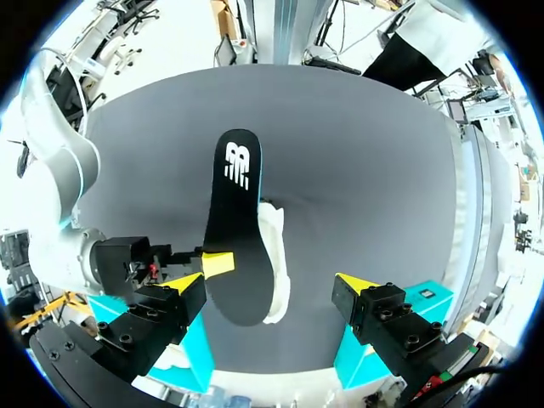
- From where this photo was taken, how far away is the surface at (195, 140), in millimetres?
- 390 mm
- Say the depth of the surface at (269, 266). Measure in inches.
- 8.4 in
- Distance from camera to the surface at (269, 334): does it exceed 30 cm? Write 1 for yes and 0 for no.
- 1
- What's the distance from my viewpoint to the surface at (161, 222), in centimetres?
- 39.9 cm
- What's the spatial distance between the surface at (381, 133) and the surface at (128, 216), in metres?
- 0.745 m
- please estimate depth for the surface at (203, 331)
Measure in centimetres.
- 40.7 cm
